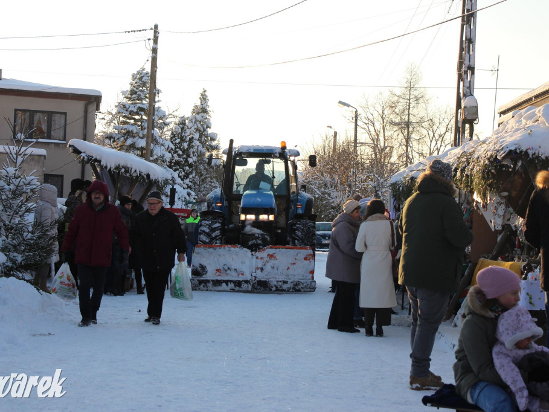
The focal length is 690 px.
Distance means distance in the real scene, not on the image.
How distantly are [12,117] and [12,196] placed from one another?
30.3 metres

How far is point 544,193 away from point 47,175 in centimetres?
3503

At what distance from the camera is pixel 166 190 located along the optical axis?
3102 cm

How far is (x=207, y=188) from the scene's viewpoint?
204 ft

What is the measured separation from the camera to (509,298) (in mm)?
3997

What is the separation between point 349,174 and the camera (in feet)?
148

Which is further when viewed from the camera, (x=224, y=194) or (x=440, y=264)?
(x=224, y=194)

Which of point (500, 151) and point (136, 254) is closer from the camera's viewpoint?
point (500, 151)

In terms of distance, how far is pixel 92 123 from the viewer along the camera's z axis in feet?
127

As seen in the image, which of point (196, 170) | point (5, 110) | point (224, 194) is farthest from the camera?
point (196, 170)

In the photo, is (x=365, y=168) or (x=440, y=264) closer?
(x=440, y=264)

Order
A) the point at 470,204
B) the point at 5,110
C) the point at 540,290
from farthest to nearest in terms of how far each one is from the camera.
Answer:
the point at 5,110 > the point at 470,204 > the point at 540,290

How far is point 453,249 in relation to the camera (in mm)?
6028

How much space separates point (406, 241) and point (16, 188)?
6.21 m

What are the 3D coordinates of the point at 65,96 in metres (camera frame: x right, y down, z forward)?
(-11.55, -6.03, 38.37)

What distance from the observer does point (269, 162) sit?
52.0 ft

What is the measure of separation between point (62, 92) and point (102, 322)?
31.3 meters

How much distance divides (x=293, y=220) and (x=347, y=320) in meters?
6.37

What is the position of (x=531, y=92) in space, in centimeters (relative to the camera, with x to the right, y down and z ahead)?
(1458, -642, 3921)

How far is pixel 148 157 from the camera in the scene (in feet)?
84.1

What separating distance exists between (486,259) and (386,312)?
150cm

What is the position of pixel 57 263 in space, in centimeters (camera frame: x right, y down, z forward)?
(-411, 108, 1312)

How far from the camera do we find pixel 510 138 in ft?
28.2
